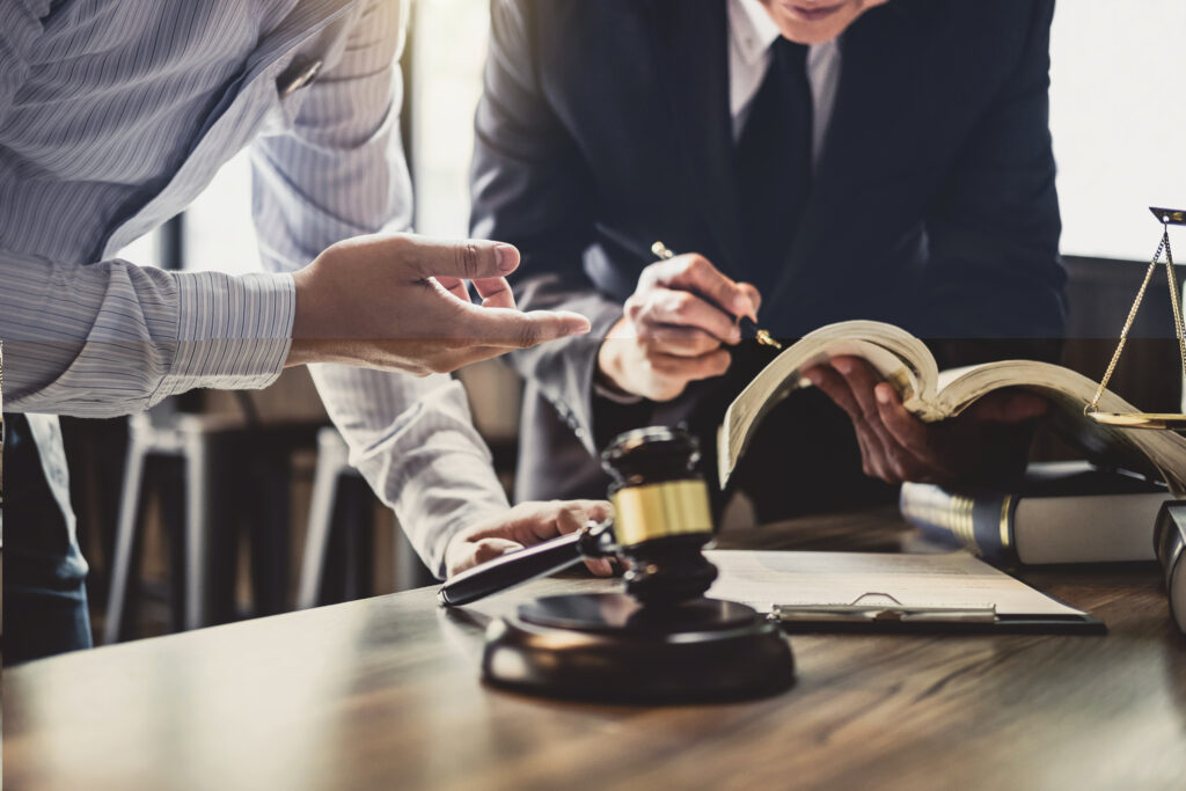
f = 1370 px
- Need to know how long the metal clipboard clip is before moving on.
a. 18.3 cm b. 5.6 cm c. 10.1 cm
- c.
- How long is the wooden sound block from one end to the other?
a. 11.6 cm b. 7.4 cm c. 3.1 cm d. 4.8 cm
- a.
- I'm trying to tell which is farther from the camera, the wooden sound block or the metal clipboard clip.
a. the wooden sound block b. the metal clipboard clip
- b.
